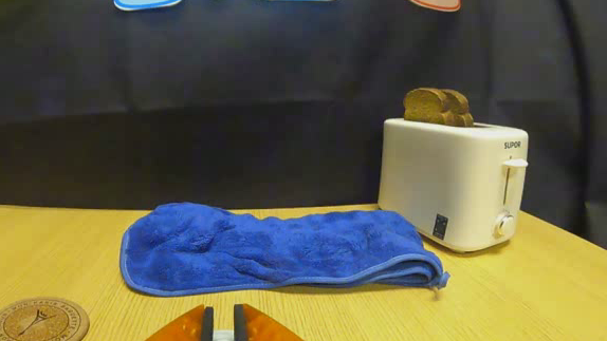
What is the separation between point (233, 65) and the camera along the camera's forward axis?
19.44 inches

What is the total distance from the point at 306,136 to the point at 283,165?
64 mm

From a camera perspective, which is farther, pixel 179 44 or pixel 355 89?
pixel 355 89

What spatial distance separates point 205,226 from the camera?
0.372 meters

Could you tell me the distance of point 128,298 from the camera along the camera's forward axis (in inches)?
9.96

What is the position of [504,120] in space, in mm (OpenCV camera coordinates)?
(436, -112, 623)

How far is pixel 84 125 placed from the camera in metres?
0.456

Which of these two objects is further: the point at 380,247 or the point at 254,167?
the point at 254,167

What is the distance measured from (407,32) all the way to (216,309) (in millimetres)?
577

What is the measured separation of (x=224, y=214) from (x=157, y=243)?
4.01 inches

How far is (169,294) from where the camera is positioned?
0.885 ft

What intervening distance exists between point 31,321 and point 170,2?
51.9 cm

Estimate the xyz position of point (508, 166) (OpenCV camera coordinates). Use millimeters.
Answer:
(242, -4, 344)

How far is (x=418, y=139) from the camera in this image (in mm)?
448

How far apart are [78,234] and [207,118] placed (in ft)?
0.912

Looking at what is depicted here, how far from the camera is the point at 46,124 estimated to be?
0.436 m

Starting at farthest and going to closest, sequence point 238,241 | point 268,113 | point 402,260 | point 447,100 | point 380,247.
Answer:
1. point 268,113
2. point 447,100
3. point 238,241
4. point 380,247
5. point 402,260

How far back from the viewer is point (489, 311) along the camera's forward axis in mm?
247

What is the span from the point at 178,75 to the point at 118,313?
0.396 m

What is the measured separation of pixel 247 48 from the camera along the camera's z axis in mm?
493

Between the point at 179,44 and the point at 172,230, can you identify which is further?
the point at 179,44

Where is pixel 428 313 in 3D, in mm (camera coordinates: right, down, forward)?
(117, 138, 260)

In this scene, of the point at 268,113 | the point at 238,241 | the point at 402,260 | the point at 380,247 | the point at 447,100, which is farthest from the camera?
the point at 268,113
